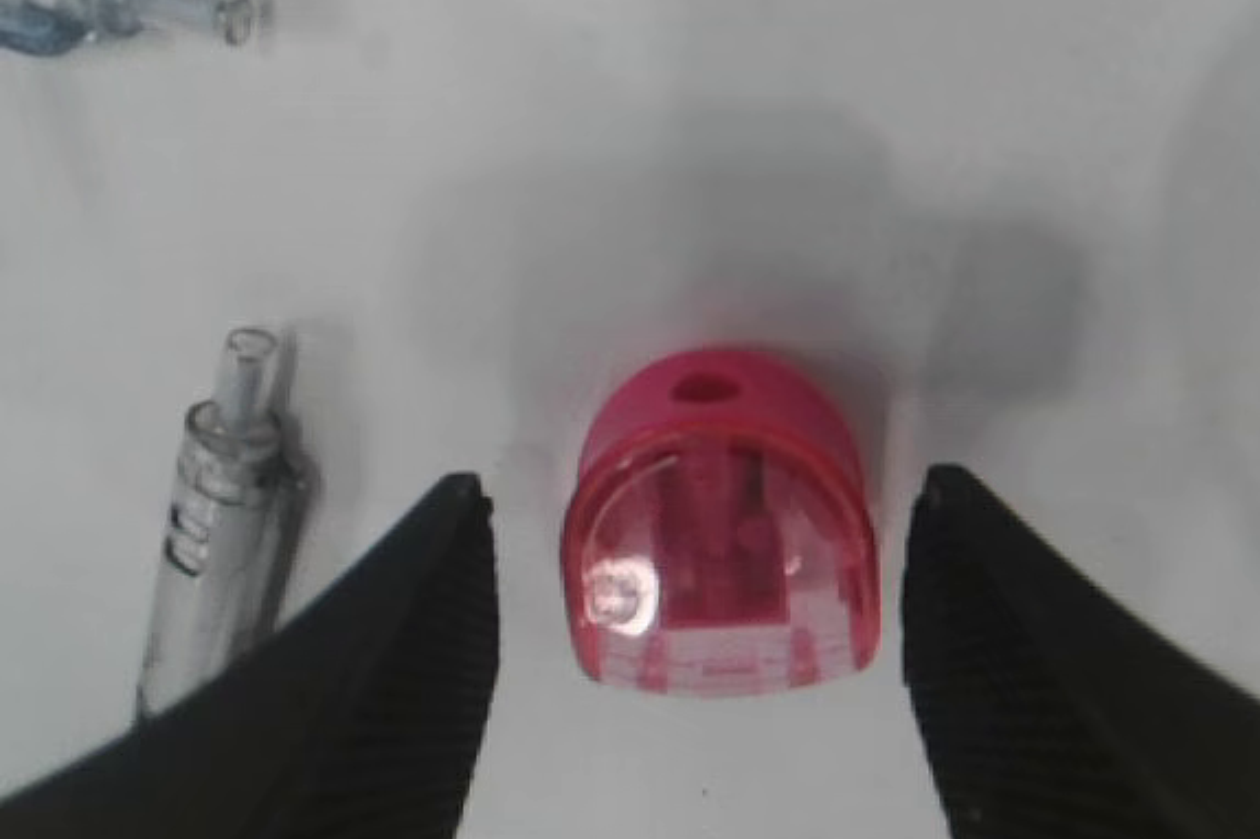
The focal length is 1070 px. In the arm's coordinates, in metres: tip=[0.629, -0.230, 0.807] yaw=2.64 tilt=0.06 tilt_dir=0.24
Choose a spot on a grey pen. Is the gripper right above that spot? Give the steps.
Grey pen: pixel (231, 523)
Spot straight below the gripper: (697, 501)
Gap right in the picture ≈ -0.057 m
Gap up in the picture ≈ -0.010 m
Picture right, in the arm's axes = (cos(yaw), sin(yaw)) = (cos(2.64), sin(2.64)) = (-0.877, 0.481)
Picture up, in the arm's axes = (-sin(yaw), cos(yaw)) = (-0.481, -0.877)
Move = gap right × picture right + gap up × picture up = -0.057 × (-0.877, 0.481) + (-0.010) × (-0.481, -0.877) = (0.055, -0.019) m
New position = tip + move = (0.629, -0.230) + (0.055, -0.019) = (0.684, -0.249) m
Distance to move = √(0.055² + (-0.019)²) = 0.058 m
Lined up (within 0.02 m)? 0.058 ≥ 0.02, so no
